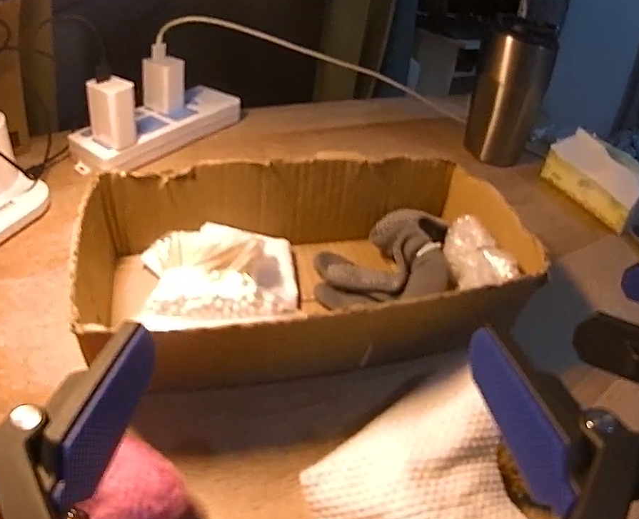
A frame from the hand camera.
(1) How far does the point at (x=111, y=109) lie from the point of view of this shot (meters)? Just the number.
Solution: 0.327
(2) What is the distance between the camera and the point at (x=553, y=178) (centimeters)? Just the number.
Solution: 44.4
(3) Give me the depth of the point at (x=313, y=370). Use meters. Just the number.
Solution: 0.235
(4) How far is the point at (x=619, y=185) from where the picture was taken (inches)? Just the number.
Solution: 14.7
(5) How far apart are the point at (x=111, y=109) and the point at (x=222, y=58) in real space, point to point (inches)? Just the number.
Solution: 22.6
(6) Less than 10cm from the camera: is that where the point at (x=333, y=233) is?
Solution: No.
